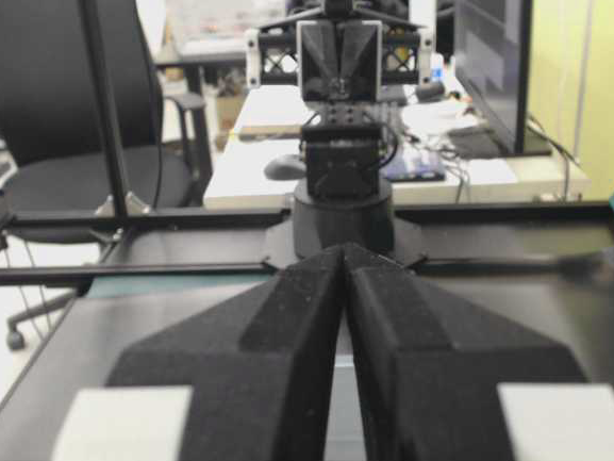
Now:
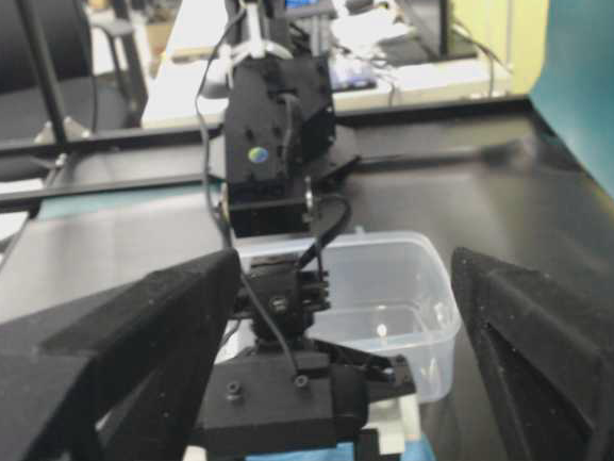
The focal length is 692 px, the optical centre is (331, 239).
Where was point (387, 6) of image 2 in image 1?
[458, 96]
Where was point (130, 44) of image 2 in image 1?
[200, 117]
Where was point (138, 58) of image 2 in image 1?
[207, 131]
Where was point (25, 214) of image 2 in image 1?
[73, 291]
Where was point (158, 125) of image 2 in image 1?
[219, 204]
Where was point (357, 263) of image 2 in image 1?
hidden
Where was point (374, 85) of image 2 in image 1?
[441, 177]
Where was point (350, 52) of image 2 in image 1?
[419, 141]
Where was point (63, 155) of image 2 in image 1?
[121, 230]
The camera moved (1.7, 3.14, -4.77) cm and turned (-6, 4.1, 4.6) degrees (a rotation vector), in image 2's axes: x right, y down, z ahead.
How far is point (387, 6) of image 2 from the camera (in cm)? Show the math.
Same point in image 1: (458, 96)
Lens distortion: small
With the camera's turn undone = (458, 96) rotated by (6, -4.1, -4.6) degrees = (395, 12)
Disparity in x = 395 − 387 = 8 px, too small to triangulate
Depth by eye ≈ 163.3 cm
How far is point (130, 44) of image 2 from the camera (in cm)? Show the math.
Same point in image 1: (200, 117)
Lens distortion: small
With the camera's turn undone = (200, 117) rotated by (6, -4.1, -4.6) degrees = (131, 51)
Disparity in y = 51 − 44 = 7 px, too small to triangulate
Depth by eye ≈ 172.2 cm
